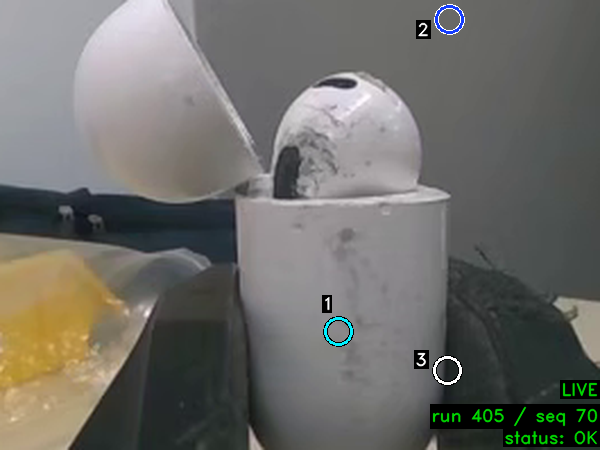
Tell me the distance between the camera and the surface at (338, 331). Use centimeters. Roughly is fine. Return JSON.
{"answer_cm": 8}
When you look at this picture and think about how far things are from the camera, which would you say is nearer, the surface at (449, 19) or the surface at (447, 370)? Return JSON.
{"answer": "surface at (447, 370)"}
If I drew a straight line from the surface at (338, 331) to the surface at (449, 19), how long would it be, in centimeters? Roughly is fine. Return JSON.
{"answer_cm": 82}
